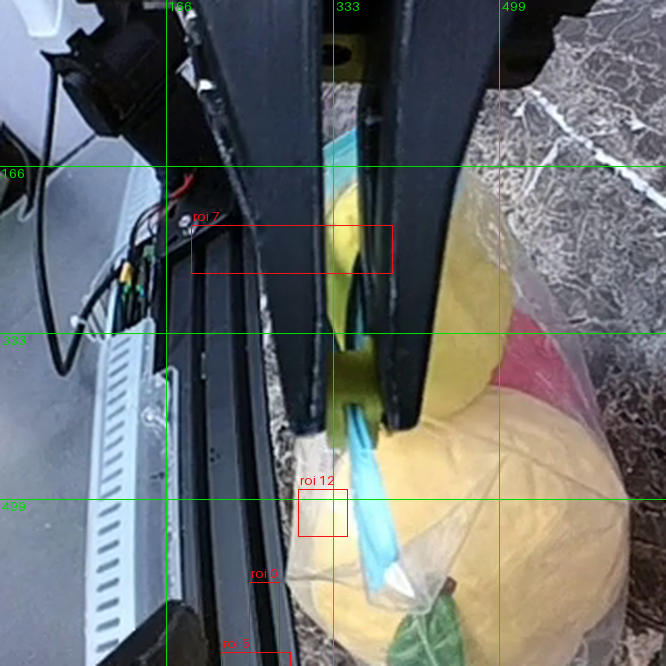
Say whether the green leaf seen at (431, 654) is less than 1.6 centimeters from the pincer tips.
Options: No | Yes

No

